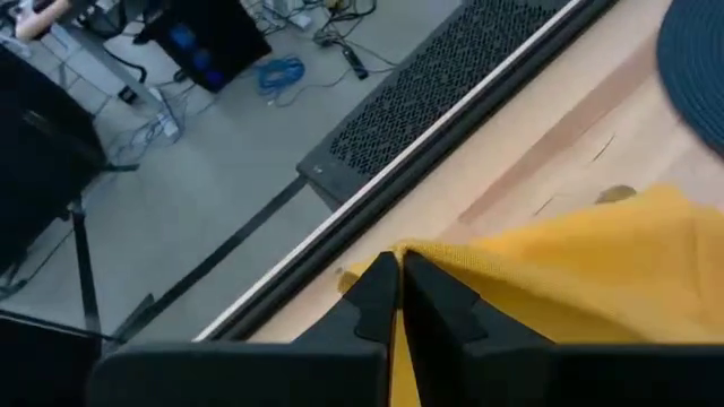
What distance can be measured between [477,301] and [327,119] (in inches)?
67.95

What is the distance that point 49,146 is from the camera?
2.028 metres

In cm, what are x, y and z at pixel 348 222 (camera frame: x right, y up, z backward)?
(-1.5, -1.4, -34.4)

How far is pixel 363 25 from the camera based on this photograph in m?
2.025

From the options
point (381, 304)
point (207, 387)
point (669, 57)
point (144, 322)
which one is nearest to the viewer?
point (207, 387)

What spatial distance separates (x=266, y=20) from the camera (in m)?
2.346

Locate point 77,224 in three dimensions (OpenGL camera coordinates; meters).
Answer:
(-1.656, -0.101, -2.087)

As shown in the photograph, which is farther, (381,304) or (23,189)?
(23,189)

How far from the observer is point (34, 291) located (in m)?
1.920

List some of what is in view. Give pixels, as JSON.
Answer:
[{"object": "napkin", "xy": [399, 242]}]

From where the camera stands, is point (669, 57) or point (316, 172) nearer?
point (669, 57)

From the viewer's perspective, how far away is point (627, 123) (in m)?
0.303

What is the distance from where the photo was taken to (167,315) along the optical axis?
1478mm

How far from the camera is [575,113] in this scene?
1.072ft

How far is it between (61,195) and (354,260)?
2552mm

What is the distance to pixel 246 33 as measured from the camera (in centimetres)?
215.1

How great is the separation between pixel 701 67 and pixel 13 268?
295.9 centimetres

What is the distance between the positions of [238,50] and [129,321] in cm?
158.3
